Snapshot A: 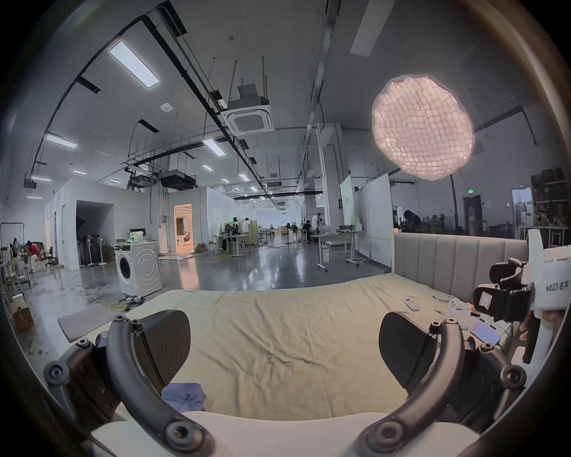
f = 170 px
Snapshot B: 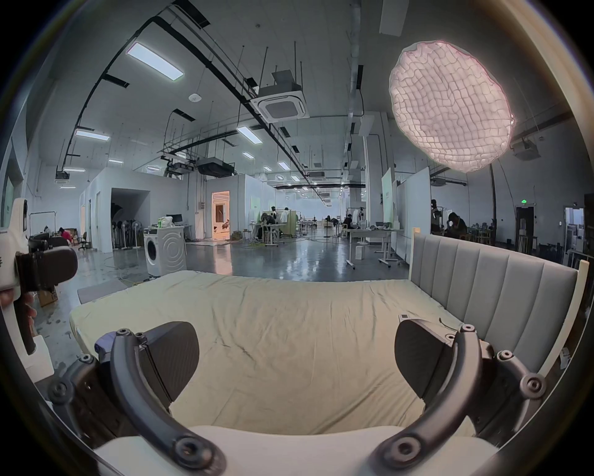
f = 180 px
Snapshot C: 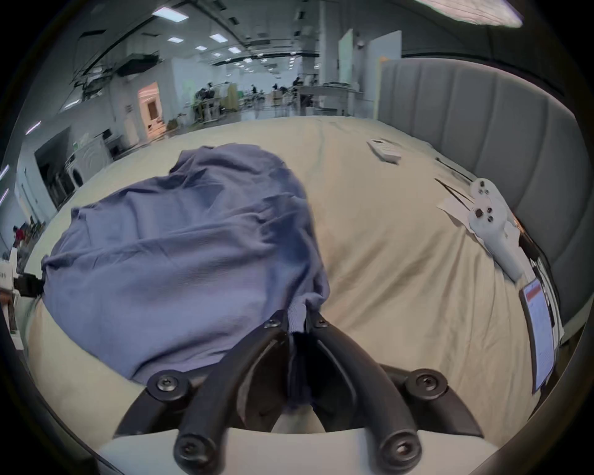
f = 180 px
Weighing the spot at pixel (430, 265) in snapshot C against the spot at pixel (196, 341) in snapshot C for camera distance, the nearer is the spot at pixel (196, 341) in snapshot C.
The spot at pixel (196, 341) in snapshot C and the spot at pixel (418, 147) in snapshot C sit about 0.63 metres from each other.
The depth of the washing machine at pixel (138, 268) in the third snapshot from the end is 1.86 metres.
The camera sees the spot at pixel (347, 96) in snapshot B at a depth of 4.45 metres.
